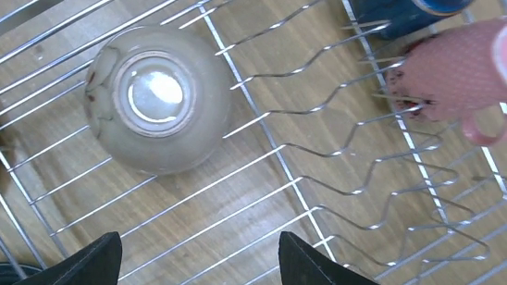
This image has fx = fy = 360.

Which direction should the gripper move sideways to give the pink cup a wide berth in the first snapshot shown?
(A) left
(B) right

(A)

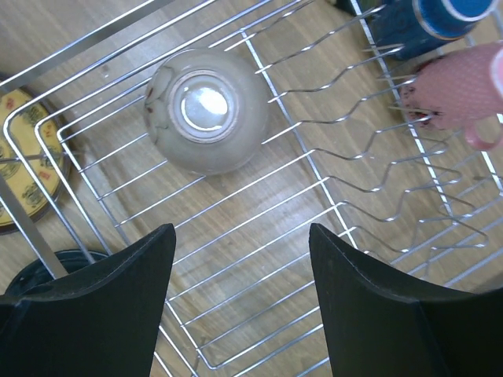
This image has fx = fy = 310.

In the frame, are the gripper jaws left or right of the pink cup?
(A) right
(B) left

(B)

